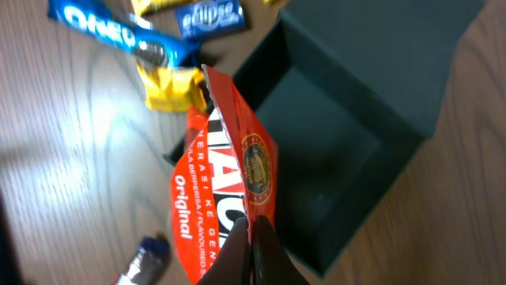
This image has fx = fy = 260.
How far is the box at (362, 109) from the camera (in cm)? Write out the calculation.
Actual span ≈ 19.2 cm
Edge pixels: (267, 35), (415, 150)
Apparent span = sqrt((415 - 267)^2 + (150 - 35)^2) = 187 px
Distance from the camera = focal length * actual span / apparent span = 260 * 19.2 / 187 = 26.7 cm
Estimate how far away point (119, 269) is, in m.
0.32
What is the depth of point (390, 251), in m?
0.34
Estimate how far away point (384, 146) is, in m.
0.33
